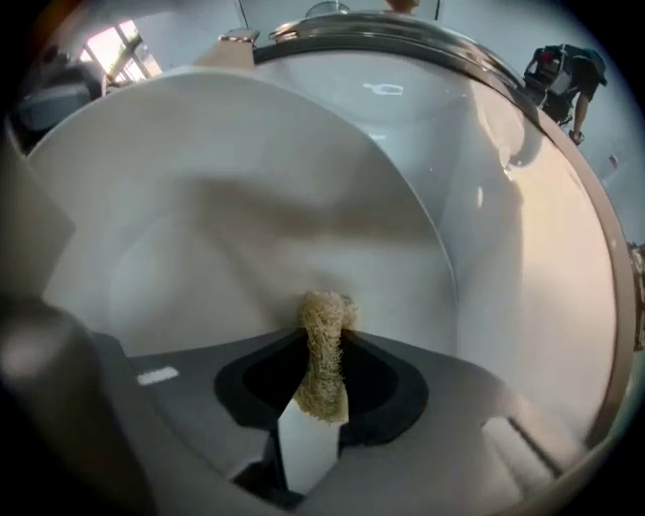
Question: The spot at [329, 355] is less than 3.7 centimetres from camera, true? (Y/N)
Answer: N

